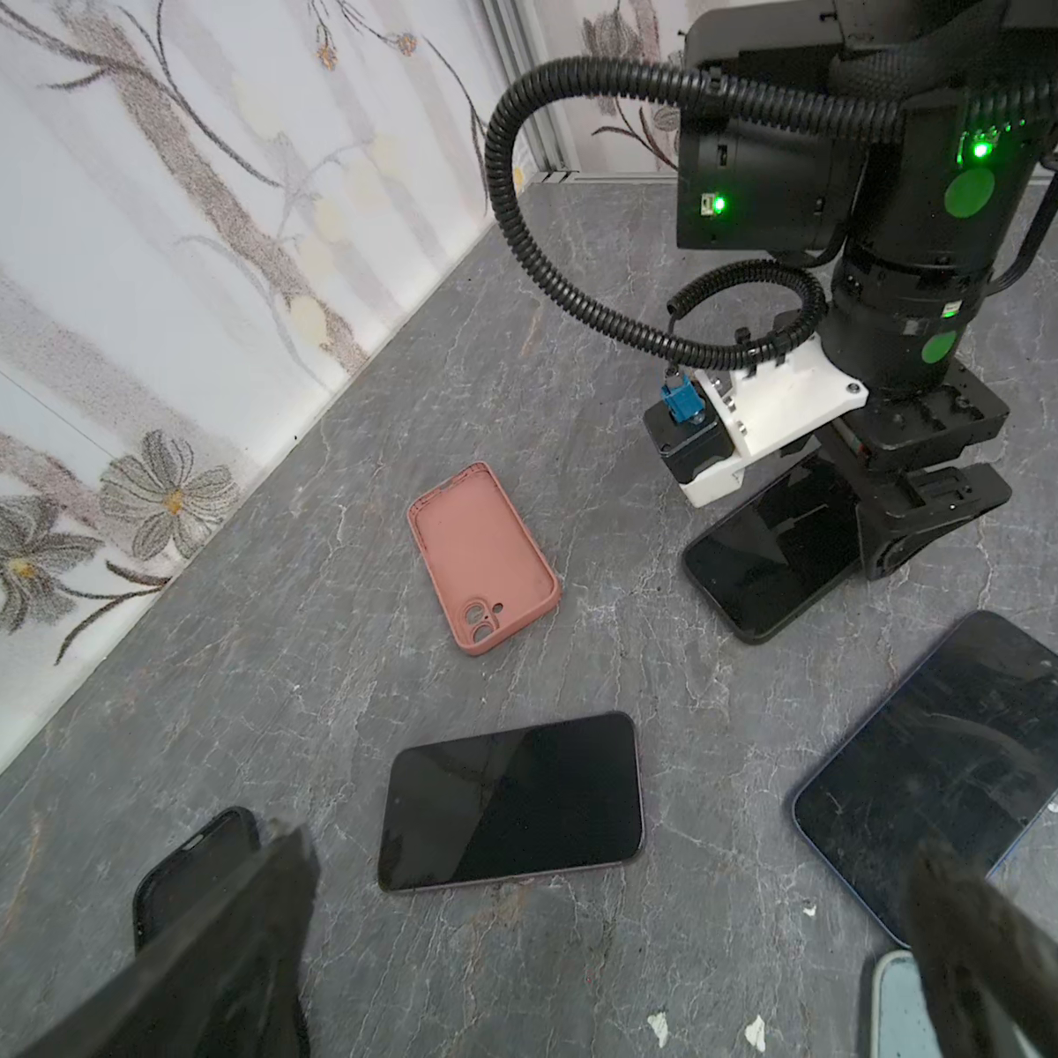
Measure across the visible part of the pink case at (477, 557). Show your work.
Real size ≈ 7.7 cm
Edge pixels: (433, 585), (527, 528)
Size in the image = √((527 - 433)² + (585 - 528)²) = 110 px
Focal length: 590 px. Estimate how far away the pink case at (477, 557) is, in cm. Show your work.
Depth = focal length × real size / size in the image = 590 × 7.7 / 110 = 41.3 cm
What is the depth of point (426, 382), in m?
0.568
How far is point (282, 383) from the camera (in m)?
0.594
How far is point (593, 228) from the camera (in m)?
0.637
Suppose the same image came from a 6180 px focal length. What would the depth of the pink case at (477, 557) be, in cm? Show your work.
Depth = focal length × real size / size in the image = 6180 × 7.7 / 110 = 432.6 cm
